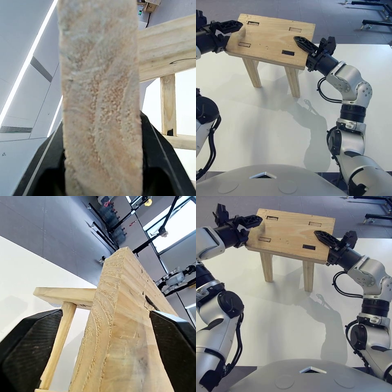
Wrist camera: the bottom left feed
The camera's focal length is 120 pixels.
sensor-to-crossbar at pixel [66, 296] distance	14.9 centimeters
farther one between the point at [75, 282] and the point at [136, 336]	the point at [75, 282]
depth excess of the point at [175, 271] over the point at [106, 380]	173.3 centimeters
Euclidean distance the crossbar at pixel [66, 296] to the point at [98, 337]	8.1 centimeters
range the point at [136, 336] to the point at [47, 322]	6.8 centimeters
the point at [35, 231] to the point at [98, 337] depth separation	153.7 centimeters
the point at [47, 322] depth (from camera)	7.7 centimeters
